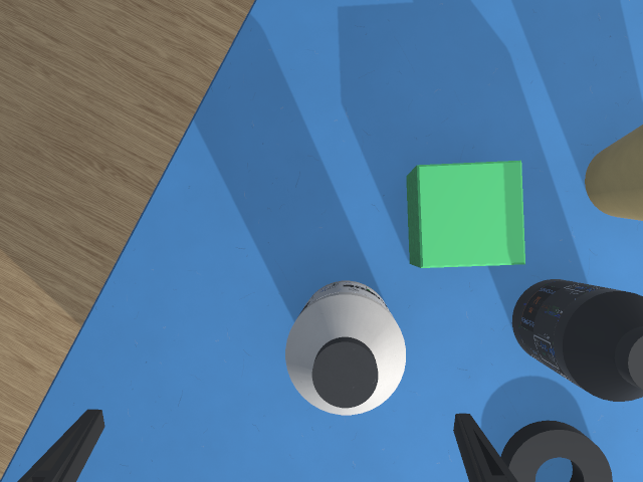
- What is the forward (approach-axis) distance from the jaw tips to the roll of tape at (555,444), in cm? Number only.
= 17.1
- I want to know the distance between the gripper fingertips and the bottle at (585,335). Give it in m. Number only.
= 0.204
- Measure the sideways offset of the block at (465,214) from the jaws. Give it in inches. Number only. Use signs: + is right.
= 3.8
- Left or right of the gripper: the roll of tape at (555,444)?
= right
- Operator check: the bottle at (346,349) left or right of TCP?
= right
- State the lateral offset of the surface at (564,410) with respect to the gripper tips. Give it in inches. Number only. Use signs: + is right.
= 7.1
